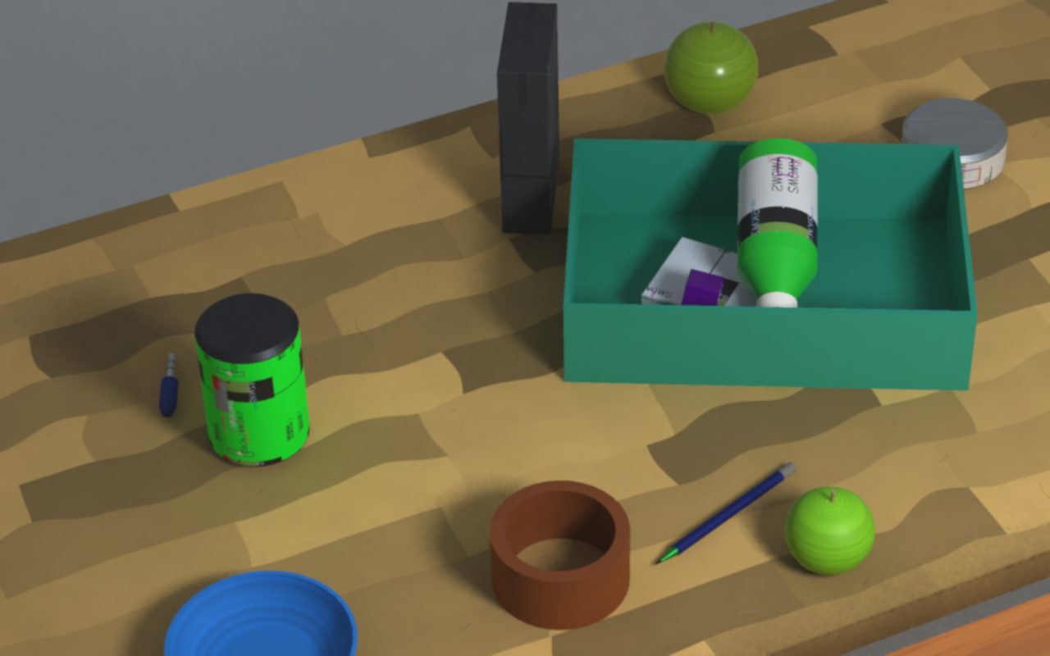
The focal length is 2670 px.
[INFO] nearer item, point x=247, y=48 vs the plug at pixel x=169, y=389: The plug at pixel x=169, y=389
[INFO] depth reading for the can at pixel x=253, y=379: 1.88 m
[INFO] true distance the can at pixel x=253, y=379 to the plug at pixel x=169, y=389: 0.13 m
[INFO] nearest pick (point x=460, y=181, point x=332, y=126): Point x=460, y=181
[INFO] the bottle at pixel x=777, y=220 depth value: 1.99 m
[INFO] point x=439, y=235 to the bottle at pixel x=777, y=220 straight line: 0.29 m
